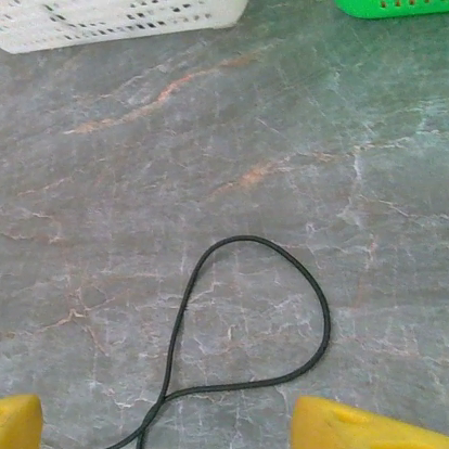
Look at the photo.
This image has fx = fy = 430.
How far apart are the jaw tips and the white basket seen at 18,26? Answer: ~398 mm
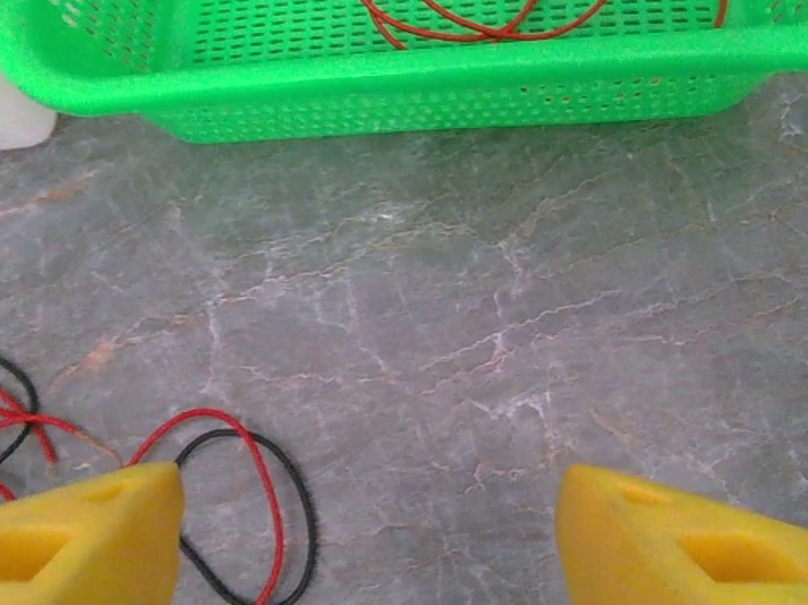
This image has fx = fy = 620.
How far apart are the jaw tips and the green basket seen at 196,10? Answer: ~344 mm
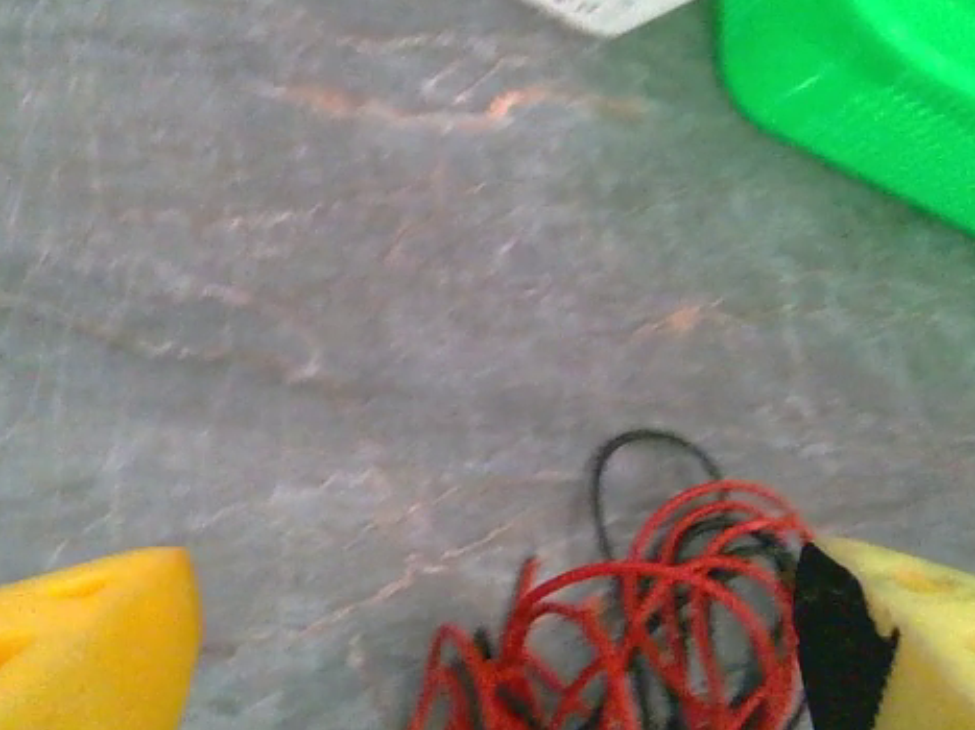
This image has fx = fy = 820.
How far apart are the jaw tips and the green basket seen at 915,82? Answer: ~306 mm
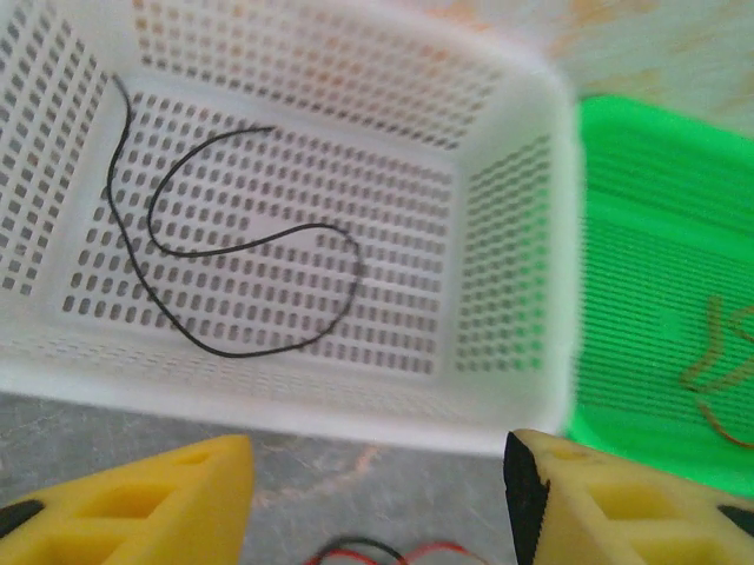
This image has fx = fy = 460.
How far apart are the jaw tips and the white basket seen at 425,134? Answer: ~323 mm
